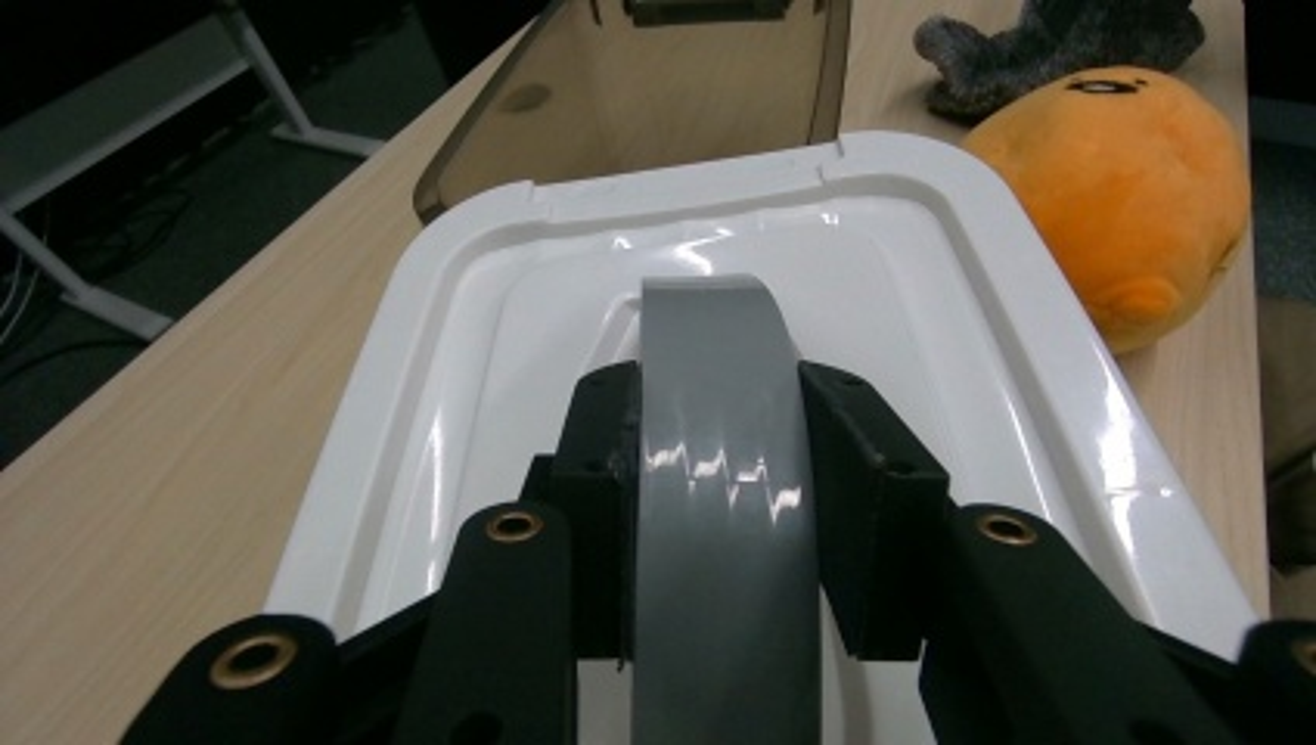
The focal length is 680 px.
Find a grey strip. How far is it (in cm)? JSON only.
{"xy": [727, 675], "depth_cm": 7.9}
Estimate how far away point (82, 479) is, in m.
0.379
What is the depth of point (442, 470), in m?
0.165
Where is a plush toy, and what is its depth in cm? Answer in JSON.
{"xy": [1112, 147], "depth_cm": 26.8}
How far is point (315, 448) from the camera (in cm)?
36.4
